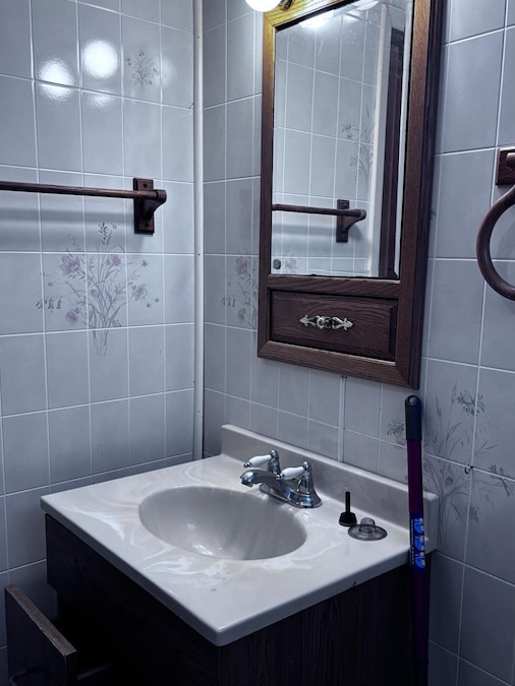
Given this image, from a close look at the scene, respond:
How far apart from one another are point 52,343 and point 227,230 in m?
0.54

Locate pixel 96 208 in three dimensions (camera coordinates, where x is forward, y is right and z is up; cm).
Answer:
(156, -40, 33)

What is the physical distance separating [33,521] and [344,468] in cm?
78

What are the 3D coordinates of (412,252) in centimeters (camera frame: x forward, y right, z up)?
(116, 29, 17)

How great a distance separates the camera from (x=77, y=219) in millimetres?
1532

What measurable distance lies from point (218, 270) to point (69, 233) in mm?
405

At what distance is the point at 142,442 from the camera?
5.64 feet

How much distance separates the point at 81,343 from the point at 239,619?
88 cm

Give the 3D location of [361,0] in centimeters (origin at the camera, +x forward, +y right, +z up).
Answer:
(125, 21, 69)

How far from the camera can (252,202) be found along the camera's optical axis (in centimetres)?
158

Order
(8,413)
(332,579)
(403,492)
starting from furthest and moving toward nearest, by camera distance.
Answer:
(8,413) → (403,492) → (332,579)

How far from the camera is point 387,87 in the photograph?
3.94 feet

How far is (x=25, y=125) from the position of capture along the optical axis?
56.3 inches

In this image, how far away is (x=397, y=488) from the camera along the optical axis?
123cm

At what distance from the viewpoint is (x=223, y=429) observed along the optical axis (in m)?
1.70

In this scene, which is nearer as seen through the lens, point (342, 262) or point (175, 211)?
point (342, 262)

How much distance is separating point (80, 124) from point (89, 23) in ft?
0.78

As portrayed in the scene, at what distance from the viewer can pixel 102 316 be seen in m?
1.60

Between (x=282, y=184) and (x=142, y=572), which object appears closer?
(x=142, y=572)

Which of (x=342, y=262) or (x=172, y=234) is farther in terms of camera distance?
(x=172, y=234)

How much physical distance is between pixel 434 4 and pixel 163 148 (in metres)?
0.81

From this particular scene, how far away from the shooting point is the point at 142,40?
1.60 m

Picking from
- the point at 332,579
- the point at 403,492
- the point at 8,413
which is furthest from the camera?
the point at 8,413
